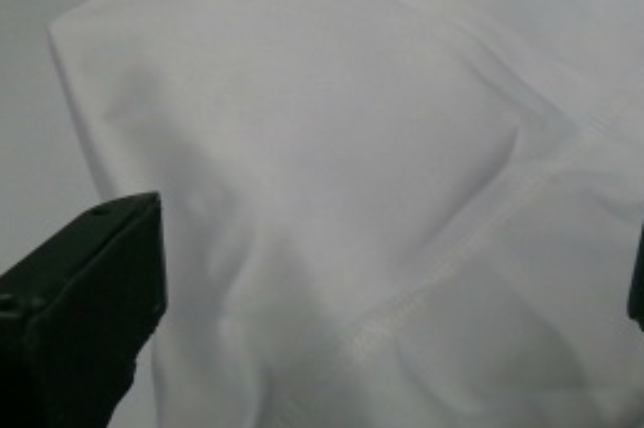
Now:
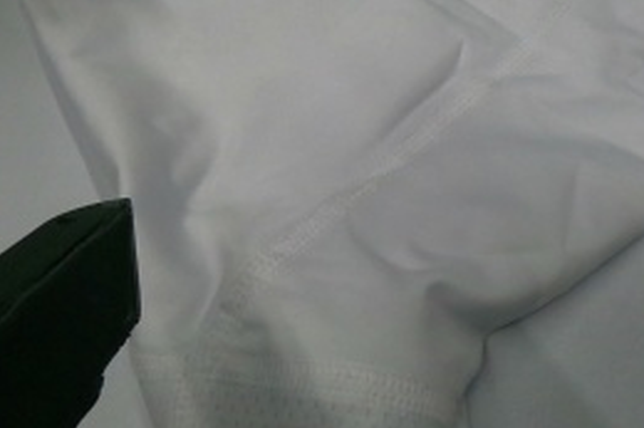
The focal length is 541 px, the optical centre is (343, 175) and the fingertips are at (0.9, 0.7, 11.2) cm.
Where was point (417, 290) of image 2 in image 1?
out of view
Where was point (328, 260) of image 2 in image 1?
[376, 394]
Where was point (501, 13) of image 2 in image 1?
[559, 97]
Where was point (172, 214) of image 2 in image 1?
[207, 314]
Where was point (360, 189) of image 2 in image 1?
[408, 303]
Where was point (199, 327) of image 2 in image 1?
out of view
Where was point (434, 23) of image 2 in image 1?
[487, 103]
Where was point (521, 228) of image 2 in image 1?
[582, 359]
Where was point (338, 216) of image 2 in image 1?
[385, 337]
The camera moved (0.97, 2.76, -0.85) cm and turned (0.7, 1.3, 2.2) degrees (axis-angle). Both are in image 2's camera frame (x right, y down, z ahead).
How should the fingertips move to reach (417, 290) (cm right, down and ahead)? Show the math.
In image 1: out of view, so can't triangulate
Depth ~ 12.1 cm
Right of the camera = (x - centre x) * depth / focal length = (417 - 343) * 12.1 / 541 = 1.7 cm
Down from the camera = (y - centre y) * depth / focal length = (290 - 175) * 12.1 / 541 = 2.6 cm
Offset = (right, down, depth) - fingertips = (1.7, 2.6, 12.1) - (0.9, 0.7, 11.2) = (0.8, 1.9, 0.9) cm
If I closed now, would that point be between the fingertips? no
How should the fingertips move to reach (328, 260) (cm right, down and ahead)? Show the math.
In image 1: (376, 394)
Lens distortion: small
Corrected for the turn = (376, 394) rotated by (-0.7, -1.3, -2.2) degrees = (372, 400)
Shift in y = 400 - 260 = 140 px
Pixels from centre = 400 - 175 = 225 px
Depth = (focal length * move down - pixels from centre * move ahead) / shift = (541 * 2.76 - 225 * (-0.85)) / 140 = (1493.16 - (-191.25)) / 140 = 1684.41 / 140 = 12.0 cm
Right of the camera = (x - centre x) * depth / focal length = (328 - 343) * 12.0 / 541 = -0.3 cm
Down from the camera = (y - centre y) * depth / focal length = (260 - 175) * 12.0 / 541 = 1.9 cm
Offset = (right, down, depth) - fingertips = (-0.3, 1.9, 12.0) - (0.9, 0.7, 11.2) = (-1.2, 1.2, 0.8) cm
If I closed now, would that point be between the fingertips? maybe
